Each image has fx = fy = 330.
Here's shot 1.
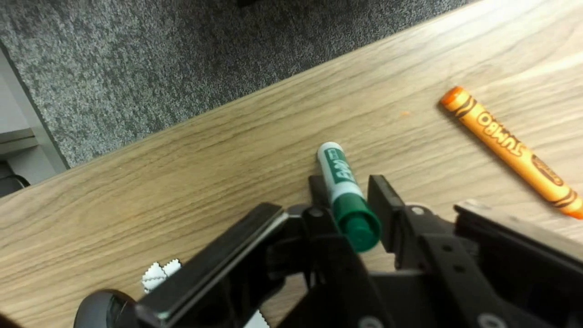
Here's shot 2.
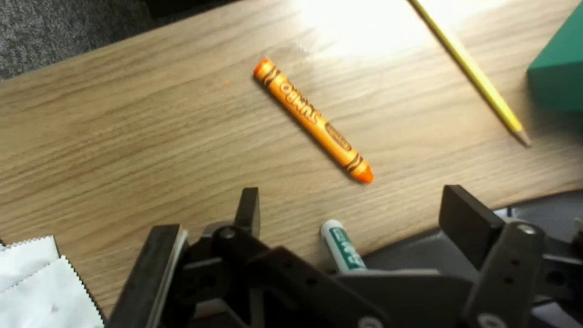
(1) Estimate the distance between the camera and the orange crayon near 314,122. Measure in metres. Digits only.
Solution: 0.241
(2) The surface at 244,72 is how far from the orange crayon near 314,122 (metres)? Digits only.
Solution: 0.065
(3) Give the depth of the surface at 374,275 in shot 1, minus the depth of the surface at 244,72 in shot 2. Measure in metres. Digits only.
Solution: -0.163
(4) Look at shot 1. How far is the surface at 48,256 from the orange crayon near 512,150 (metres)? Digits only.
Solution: 0.403
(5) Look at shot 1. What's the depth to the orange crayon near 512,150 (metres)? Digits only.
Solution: 0.211
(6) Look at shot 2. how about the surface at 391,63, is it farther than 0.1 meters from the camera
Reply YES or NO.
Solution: YES
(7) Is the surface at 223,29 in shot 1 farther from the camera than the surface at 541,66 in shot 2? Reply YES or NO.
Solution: YES
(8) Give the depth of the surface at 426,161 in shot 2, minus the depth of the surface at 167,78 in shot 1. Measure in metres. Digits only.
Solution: -0.804
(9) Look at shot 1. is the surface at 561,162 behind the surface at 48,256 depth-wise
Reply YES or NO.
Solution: NO
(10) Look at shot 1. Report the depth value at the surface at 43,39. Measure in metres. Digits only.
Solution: 1.106
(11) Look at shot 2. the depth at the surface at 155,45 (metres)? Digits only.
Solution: 0.248
